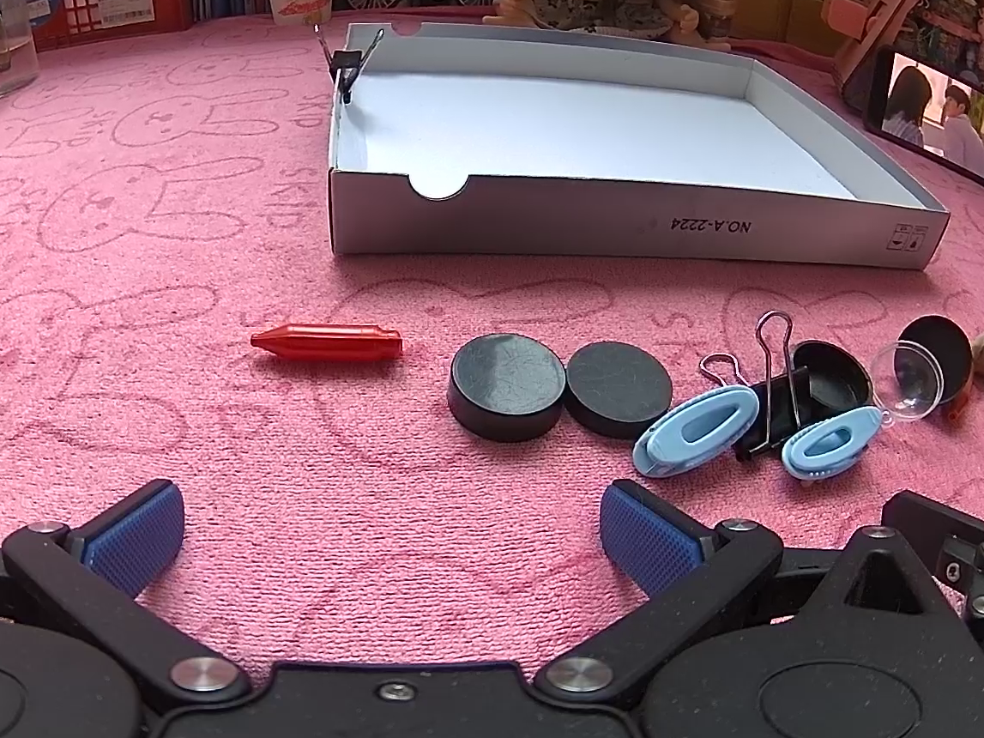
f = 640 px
Question: Is the width of the black cap near (507, 384) above 0.02 meters?
[A] Yes
[B] No
Answer: A

Question: I'd like the distance from the camera to the black binder clip near (345, 66).
[A] 0.308 meters
[B] 0.665 meters
Answer: A

